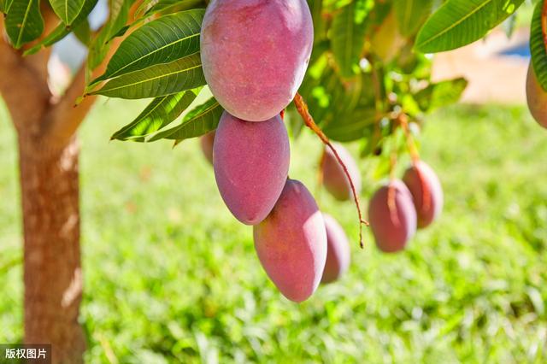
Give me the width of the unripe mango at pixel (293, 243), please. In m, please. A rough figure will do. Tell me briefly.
0.07m wide.

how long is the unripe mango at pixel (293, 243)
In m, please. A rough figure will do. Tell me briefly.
Estimated 0.13m.

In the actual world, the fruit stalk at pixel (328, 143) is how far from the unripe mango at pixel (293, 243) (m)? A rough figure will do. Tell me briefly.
I'd say 0.12m.

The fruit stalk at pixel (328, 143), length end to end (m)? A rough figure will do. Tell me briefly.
About 0.16m, I think.

